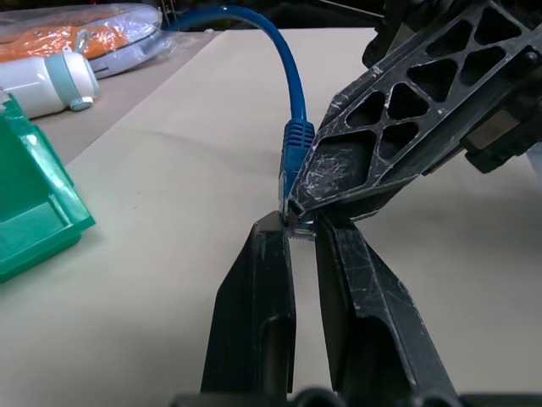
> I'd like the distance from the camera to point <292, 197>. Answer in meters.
about 0.085m
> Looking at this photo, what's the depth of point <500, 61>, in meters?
about 0.083m
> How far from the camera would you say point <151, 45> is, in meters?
about 0.472m
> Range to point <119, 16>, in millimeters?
about 457mm
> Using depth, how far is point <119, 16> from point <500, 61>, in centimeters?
about 51.1cm
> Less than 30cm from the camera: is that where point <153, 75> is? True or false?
false
